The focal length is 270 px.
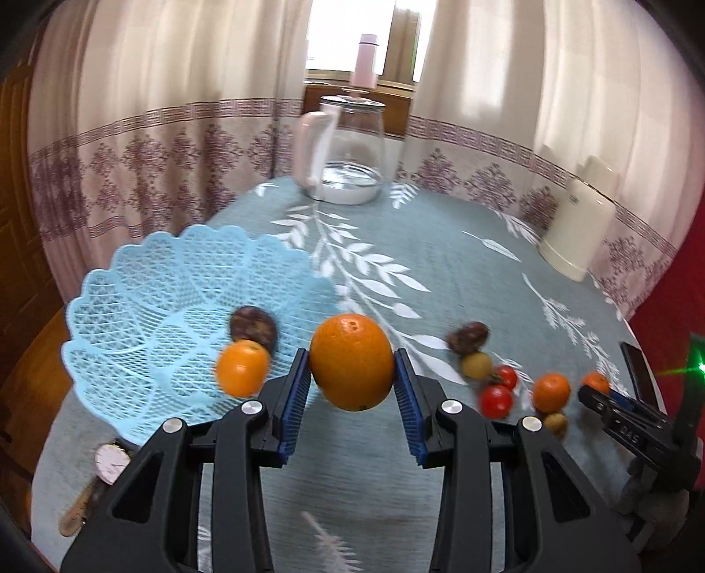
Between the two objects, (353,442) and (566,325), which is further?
(566,325)

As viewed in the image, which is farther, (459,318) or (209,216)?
(209,216)

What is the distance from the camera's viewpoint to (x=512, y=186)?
0.566 meters

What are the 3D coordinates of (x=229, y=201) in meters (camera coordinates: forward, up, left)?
(0.676, 0.244, 0.335)

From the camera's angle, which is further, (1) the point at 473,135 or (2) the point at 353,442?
(1) the point at 473,135

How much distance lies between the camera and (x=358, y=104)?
1.204 feet

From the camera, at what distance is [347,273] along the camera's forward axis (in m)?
0.314

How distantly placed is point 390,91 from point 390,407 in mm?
692

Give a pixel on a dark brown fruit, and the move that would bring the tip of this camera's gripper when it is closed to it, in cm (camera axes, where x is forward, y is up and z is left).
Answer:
(254,326), offset (6.5, 0.6, 7.3)

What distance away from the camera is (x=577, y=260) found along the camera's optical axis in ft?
1.285

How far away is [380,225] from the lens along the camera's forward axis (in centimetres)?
41.0

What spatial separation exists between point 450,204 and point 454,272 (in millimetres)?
263

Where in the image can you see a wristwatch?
(110, 463)

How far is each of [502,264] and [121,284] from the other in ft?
1.623

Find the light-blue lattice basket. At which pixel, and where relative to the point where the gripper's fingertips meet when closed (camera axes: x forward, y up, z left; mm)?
(132, 309), offset (53, 17, 192)

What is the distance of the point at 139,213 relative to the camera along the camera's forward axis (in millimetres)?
739

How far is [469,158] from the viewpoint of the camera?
1.881ft

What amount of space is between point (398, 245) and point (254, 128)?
482mm

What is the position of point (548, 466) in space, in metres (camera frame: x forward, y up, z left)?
(0.046, -0.048, -0.054)

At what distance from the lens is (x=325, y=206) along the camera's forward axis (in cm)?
44.4

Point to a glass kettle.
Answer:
[342,154]
